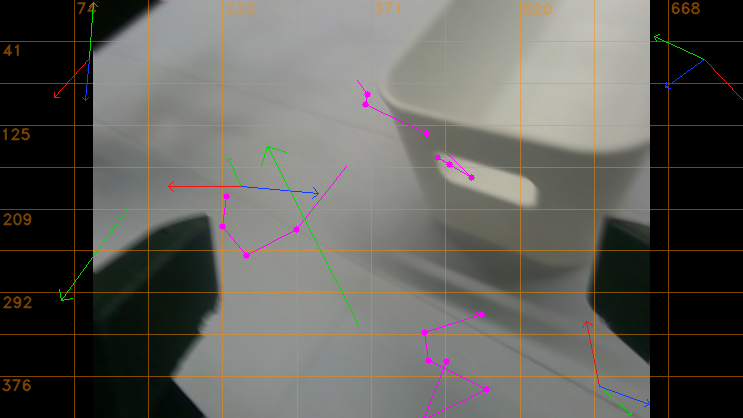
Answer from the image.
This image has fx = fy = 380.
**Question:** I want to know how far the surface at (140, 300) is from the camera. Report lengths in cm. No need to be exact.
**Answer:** 6cm

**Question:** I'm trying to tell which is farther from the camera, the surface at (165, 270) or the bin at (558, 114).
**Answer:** The bin at (558, 114)

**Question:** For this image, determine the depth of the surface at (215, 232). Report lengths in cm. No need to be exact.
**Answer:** 27cm

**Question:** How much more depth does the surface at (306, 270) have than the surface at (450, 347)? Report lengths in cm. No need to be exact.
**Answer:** 5cm

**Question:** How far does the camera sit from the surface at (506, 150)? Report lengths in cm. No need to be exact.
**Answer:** 13cm

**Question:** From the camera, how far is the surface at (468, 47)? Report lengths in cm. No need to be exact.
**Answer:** 21cm

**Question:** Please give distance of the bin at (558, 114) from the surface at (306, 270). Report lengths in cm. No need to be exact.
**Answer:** 18cm

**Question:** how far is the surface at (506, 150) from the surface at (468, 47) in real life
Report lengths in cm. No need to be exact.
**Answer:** 11cm

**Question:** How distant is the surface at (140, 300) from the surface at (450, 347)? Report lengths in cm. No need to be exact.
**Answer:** 15cm

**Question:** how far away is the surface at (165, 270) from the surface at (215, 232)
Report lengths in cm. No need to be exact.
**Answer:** 21cm

